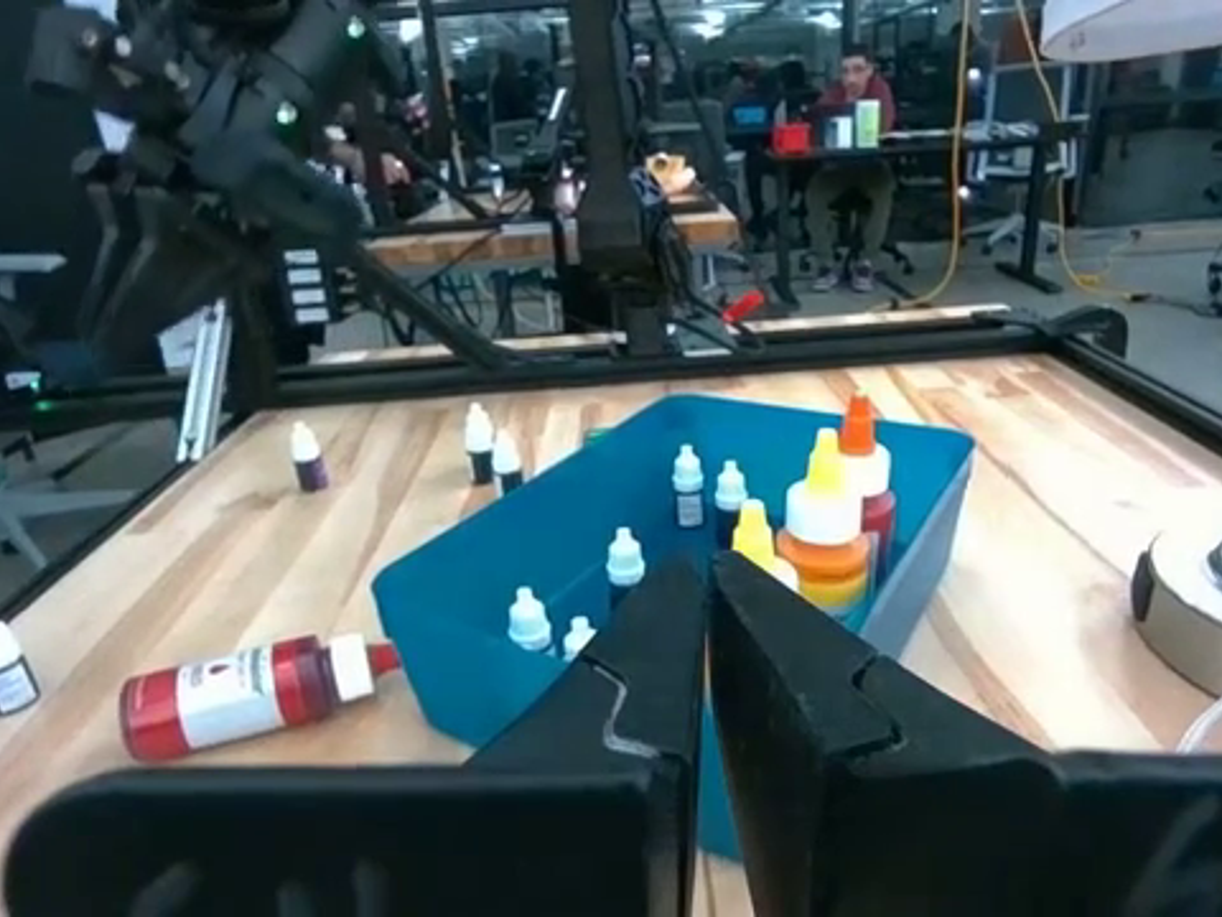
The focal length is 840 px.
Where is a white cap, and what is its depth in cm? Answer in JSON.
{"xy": [350, 658], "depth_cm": 35.3}
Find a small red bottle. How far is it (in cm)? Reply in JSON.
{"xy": [202, 704], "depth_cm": 33.1}
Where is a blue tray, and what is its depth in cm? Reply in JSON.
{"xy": [530, 543], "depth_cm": 40.9}
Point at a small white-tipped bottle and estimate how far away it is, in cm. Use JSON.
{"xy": [6, 676], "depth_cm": 37.7}
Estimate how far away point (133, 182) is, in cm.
38.1
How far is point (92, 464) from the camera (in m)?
2.726
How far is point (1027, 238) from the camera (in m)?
3.593
